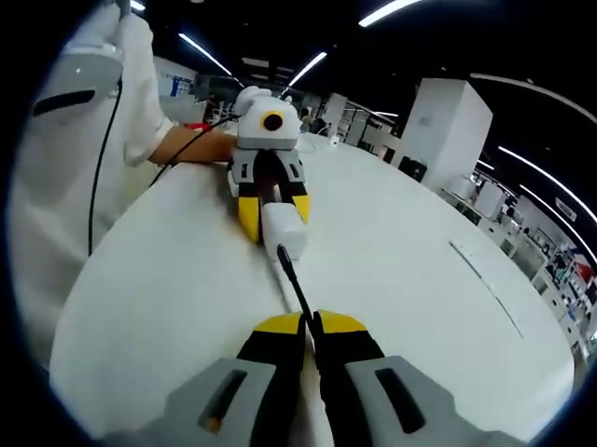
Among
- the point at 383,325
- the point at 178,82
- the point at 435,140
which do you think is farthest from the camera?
the point at 178,82

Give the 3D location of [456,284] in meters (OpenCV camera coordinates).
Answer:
(0.227, 0.089, 0.232)

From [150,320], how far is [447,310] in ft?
0.931

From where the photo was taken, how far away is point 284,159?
9.37 inches

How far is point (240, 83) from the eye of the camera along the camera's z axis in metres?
4.557

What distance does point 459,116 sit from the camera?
190.1 centimetres

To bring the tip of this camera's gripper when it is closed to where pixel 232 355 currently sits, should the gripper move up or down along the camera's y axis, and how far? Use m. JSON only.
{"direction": "down", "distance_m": 0.021}

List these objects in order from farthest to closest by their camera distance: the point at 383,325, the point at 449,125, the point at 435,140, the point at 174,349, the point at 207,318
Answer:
the point at 435,140, the point at 449,125, the point at 383,325, the point at 207,318, the point at 174,349

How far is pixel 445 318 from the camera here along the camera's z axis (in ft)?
0.544

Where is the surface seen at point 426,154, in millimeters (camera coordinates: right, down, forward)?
(1780, -1100, 2459)

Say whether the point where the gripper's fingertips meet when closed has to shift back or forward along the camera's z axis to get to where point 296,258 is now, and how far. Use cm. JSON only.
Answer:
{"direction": "forward", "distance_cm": 5.5}

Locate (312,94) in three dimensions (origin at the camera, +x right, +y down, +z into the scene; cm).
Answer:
(13.7, -422.8, 529.5)

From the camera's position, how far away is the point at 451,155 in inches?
87.14

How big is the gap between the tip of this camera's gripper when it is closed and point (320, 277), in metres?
0.050

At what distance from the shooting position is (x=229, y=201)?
0.240 meters

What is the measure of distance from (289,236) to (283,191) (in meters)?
0.076

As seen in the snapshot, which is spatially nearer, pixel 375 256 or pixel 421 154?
pixel 375 256

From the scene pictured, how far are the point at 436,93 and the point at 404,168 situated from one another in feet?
5.032

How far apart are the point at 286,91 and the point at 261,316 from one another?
250.73 inches

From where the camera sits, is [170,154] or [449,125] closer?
[170,154]

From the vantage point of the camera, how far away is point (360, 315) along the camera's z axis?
0.150 metres

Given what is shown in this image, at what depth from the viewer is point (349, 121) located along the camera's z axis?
18.115 ft

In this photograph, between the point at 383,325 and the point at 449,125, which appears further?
the point at 449,125

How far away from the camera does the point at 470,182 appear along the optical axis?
1915 mm

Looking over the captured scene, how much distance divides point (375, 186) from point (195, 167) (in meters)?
0.477

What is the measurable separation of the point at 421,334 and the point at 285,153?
260 mm

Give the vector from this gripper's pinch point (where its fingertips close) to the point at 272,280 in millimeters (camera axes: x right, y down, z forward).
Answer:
(-40, -11, 28)
